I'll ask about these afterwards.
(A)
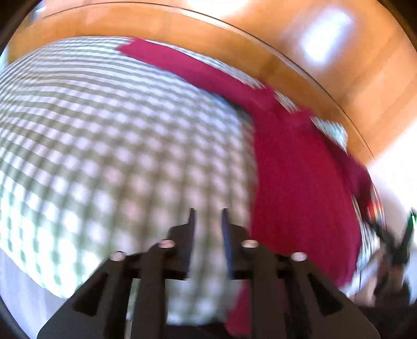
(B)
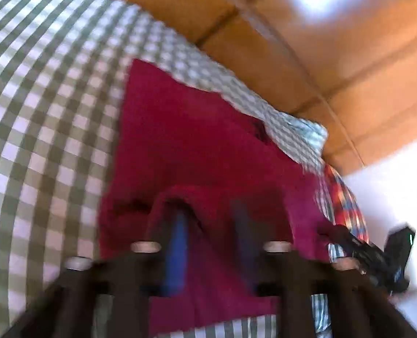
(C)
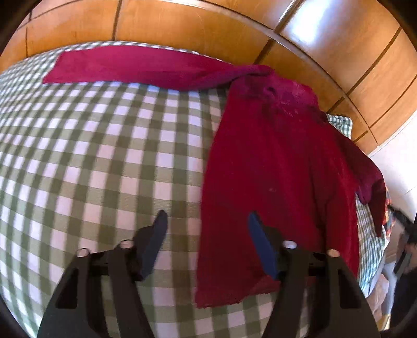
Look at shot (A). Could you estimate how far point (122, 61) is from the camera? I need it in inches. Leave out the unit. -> 10.1
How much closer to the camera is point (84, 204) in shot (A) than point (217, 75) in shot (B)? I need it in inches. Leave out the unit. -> 11.8
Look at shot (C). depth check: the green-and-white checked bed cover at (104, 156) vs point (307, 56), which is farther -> point (307, 56)
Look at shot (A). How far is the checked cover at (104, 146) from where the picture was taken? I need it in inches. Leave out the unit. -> 6.2
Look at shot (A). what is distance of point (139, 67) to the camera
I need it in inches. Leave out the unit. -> 10.3
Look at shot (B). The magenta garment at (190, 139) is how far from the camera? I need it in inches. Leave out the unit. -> 9.8
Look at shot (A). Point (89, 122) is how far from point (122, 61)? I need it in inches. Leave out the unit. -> 8.3
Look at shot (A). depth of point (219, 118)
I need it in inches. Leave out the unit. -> 10.5
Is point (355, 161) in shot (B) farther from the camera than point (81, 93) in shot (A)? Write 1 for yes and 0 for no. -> 1
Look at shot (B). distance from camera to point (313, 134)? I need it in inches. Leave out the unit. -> 29.0
